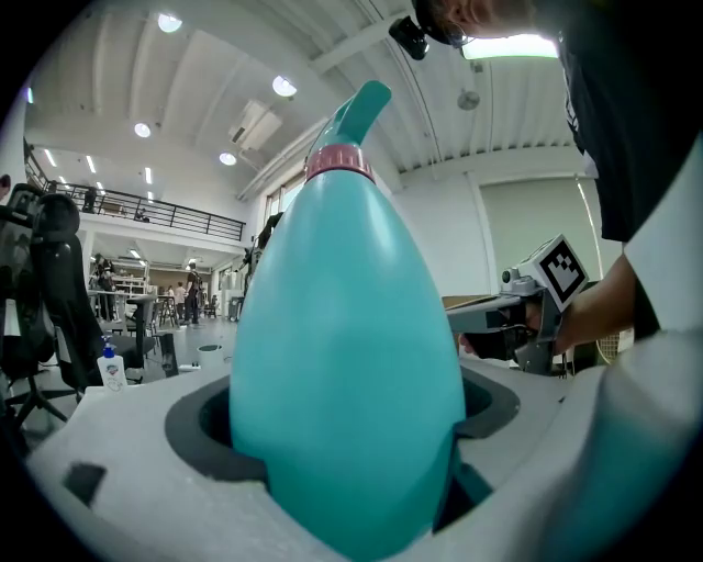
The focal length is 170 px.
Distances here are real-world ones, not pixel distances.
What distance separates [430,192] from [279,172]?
4.463 meters

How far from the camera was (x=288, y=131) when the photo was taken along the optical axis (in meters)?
3.387

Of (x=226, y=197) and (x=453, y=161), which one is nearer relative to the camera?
(x=453, y=161)

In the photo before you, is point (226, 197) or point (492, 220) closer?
point (492, 220)

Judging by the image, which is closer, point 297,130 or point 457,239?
point 457,239

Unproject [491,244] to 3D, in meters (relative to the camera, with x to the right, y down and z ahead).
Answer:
(1.662, -0.437, 1.632)

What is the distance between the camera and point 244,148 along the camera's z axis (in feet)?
11.525

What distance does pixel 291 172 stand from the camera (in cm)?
416.5

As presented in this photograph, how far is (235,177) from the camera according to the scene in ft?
15.391

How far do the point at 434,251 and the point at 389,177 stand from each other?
3.812 feet

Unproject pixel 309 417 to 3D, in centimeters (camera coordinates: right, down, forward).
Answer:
(-1.5, 4.7, 4.6)

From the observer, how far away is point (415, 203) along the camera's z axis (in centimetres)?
215.7

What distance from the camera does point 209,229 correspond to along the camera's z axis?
14.344ft

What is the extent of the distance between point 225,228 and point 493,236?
711.3cm

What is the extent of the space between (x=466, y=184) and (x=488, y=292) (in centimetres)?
141.9

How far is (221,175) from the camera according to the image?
428.8 centimetres

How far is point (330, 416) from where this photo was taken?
0.150ft

